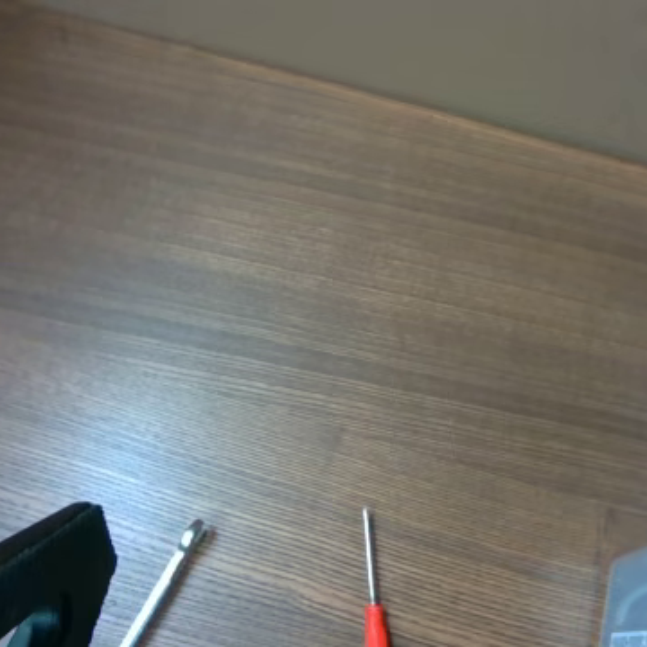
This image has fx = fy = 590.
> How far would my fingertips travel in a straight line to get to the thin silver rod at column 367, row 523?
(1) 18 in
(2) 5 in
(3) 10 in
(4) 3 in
3
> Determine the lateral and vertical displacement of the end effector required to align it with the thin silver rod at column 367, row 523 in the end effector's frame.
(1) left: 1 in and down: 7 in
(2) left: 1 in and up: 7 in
1
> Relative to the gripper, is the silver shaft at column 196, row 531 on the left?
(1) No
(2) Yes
2
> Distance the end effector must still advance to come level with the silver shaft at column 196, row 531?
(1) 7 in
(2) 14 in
1
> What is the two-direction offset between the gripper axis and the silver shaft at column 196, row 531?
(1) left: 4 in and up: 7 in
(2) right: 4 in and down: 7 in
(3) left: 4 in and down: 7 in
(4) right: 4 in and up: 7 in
3
